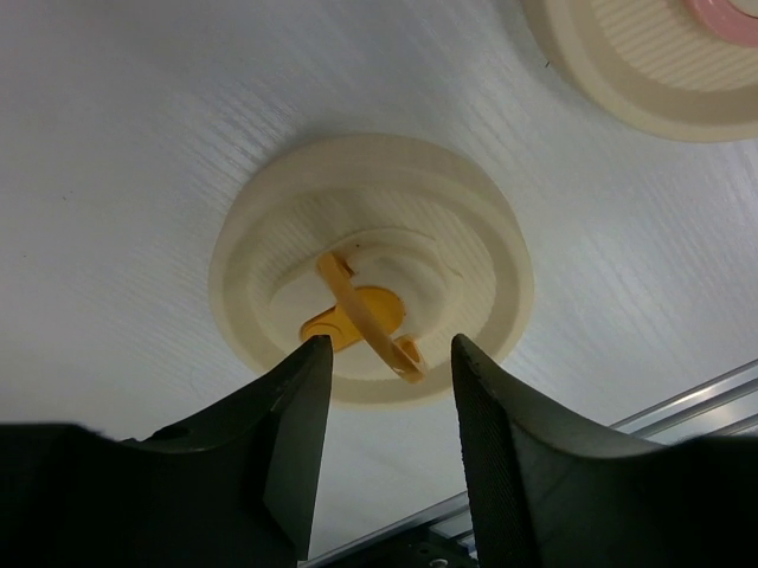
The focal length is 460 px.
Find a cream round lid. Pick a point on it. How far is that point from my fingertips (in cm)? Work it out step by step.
Where the fingertips would meet: pixel (387, 344), depth ≈ 14.9 cm
Cream round lid: pixel (419, 231), depth ≈ 15.2 cm
Ahead = object depth − fingertip depth = 15.2 − 14.9 = 0.3 cm
Right of the fingertips ≈ 1.0 cm
Down from the fingertips ≈ -3.7 cm
Straight-line distance = √(ahead² + right² + down²) = √(0.3² + 1.0² + (-3.7)²) = 3.8 cm
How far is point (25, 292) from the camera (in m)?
0.18
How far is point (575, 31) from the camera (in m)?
0.11
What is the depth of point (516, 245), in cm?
15.3
